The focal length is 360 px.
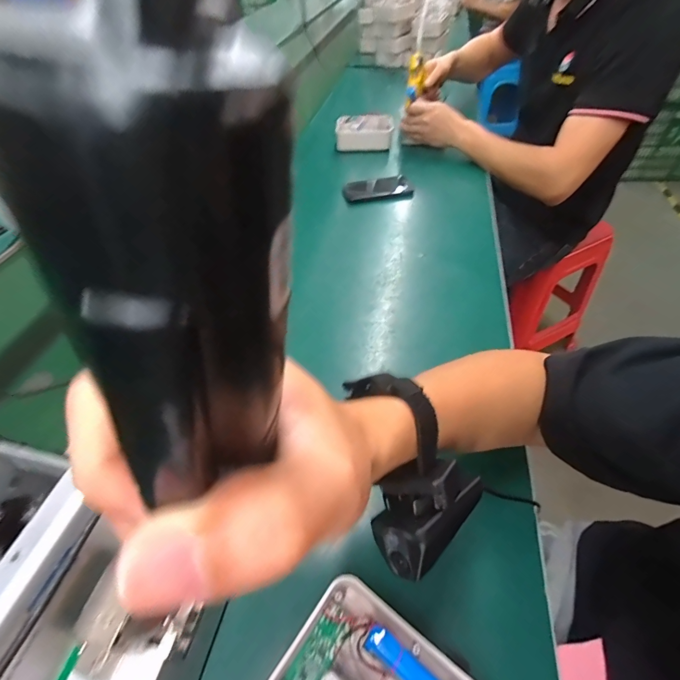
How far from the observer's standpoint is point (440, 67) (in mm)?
813

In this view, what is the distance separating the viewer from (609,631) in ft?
1.00

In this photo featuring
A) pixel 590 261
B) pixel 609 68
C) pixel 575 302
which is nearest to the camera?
pixel 609 68

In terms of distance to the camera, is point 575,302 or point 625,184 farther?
point 625,184

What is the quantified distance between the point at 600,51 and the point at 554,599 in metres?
0.88

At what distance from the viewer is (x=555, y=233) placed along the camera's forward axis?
86.5cm

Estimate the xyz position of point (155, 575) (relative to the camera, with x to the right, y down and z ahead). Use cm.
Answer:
(-3.4, 4.3, 6.6)

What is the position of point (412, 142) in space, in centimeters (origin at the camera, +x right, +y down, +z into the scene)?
(16.1, -44.0, 80.3)

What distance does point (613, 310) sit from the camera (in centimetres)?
154.1

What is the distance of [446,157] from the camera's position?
0.78 m

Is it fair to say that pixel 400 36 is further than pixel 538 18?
Yes

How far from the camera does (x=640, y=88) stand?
2.189ft

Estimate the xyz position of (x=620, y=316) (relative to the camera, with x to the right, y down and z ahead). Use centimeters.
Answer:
(119.8, -10.2, 153.9)

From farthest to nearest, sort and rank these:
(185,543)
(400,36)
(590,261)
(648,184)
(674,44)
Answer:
1. (648,184)
2. (400,36)
3. (590,261)
4. (674,44)
5. (185,543)

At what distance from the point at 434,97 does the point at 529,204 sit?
0.35 meters

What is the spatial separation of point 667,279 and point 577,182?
1.15 m

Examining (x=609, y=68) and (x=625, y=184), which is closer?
(x=609, y=68)

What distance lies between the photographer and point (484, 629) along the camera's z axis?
0.28 m

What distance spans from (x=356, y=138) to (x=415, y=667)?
861 millimetres

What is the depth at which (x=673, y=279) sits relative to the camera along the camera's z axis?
4.598 ft

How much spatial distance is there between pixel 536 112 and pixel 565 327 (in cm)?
63.5

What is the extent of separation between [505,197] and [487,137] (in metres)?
0.16

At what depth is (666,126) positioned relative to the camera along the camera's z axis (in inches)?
63.84
